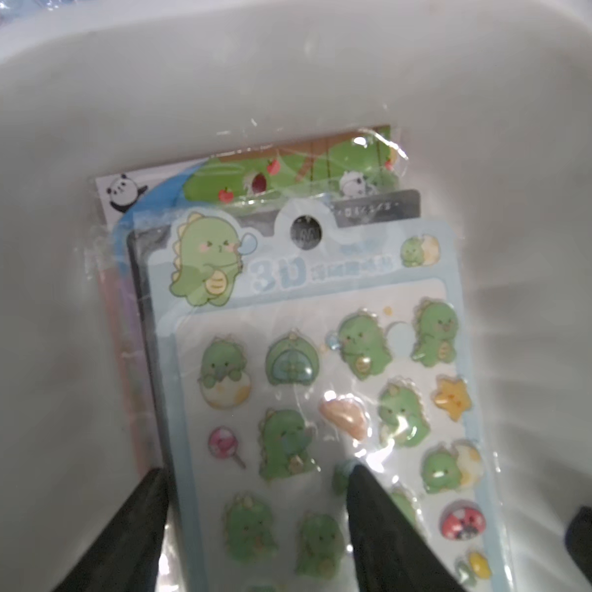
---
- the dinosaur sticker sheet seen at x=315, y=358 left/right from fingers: right: 15 mm
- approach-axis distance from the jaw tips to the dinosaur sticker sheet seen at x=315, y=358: 8 mm
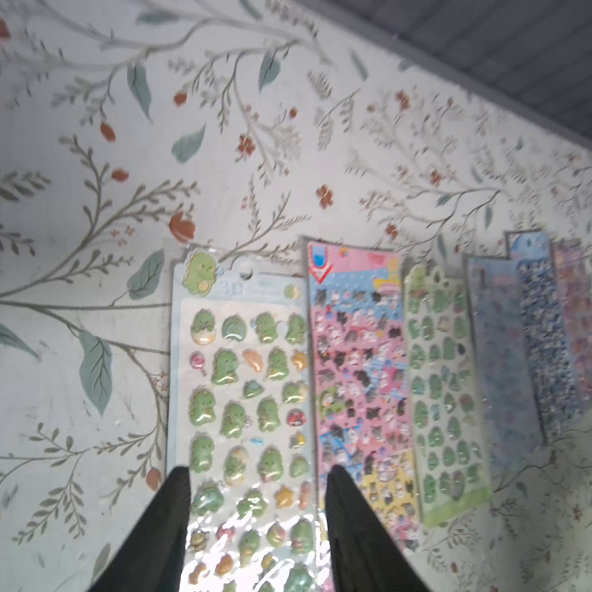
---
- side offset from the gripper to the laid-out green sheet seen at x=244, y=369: left: 7 mm
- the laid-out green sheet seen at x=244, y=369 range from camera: 207 mm
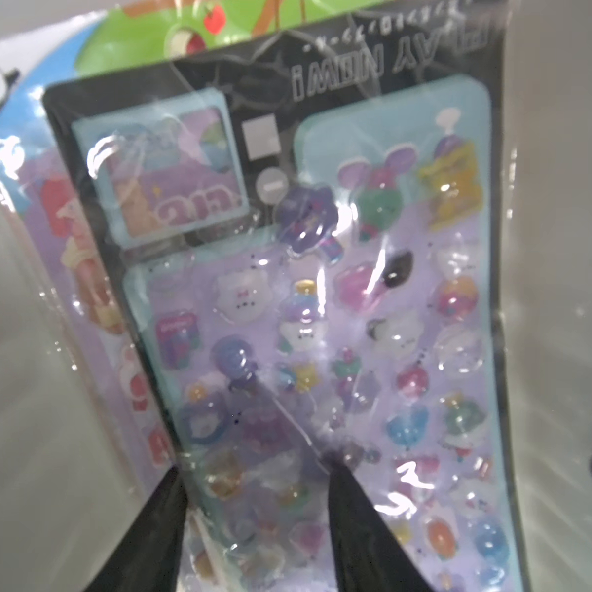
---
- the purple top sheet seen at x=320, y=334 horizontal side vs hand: right
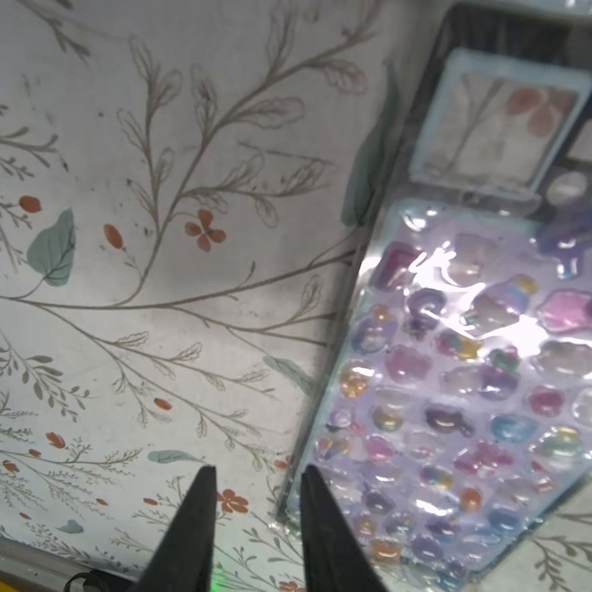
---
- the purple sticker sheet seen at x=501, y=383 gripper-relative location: right: 75 mm, up: 19 mm and forward: 17 mm
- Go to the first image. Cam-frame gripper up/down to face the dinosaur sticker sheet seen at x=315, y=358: up
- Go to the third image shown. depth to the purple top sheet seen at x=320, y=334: 84 mm
